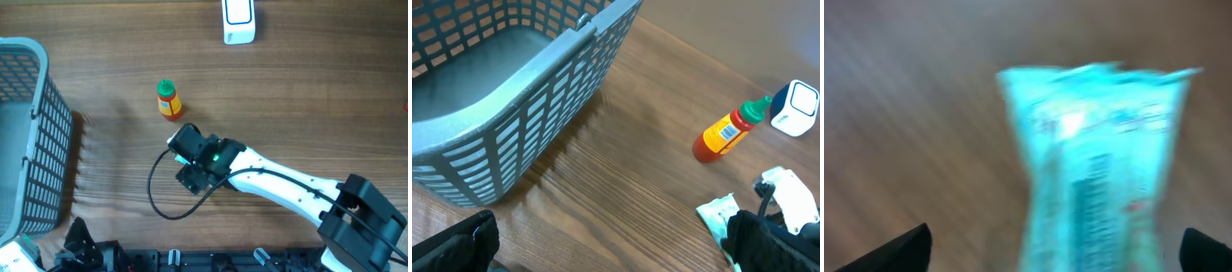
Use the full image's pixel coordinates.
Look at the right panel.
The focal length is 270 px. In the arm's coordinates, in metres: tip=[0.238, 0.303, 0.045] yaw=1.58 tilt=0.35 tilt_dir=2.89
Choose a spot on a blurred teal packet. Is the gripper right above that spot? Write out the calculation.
Blurred teal packet: at (1095, 202)
Going straight down, the gripper lands at: (1050, 214)
Error right in the image ≈ 0.019 m
Error up in the image ≈ 0.007 m
Image right, in the arm's axes = (cos(yaw), sin(yaw)) = (cos(1.58), sin(1.58)) = (-0.009, 1.000)
Image up, in the arm's axes = (-sin(yaw), cos(yaw)) = (-1.000, -0.009)
Move = error right × image right + error up × image up = 0.019 × (-0.009, 1.000) + 0.007 × (-1.000, -0.009) = (-0.007, 0.019) m
Target = tip + move = (0.238, 0.303) + (-0.007, 0.019) = (0.231, 0.322) m
Length of the move = √((-0.007)² + 0.019²) = 0.02025 m
Lined up (within 0.02 m)? 0.02025 ≥ 0.02, so no
